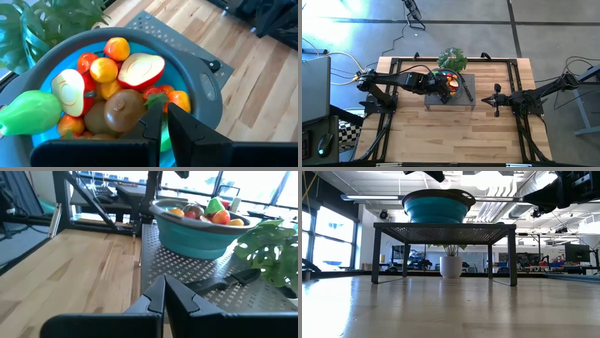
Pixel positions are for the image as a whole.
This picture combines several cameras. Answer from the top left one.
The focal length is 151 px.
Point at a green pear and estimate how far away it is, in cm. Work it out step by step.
Position in the image: (30, 111)
Endpoints: (28, 90), (32, 135)
Size in pixels = √((32 − 28)² + (135 − 90)²) = 45 px
Physical size ≈ 4.7 cm
Distance from the camera = focal length × physical size ÷ size in pixels = 151 × 4.7 ÷ 45 = 15.8 cm
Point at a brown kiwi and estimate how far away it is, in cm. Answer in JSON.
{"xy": [124, 109], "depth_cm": 15.5}
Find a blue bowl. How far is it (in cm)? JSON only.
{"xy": [195, 60], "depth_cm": 19.1}
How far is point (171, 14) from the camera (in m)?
0.506
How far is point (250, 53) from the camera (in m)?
0.474
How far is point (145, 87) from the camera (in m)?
0.183
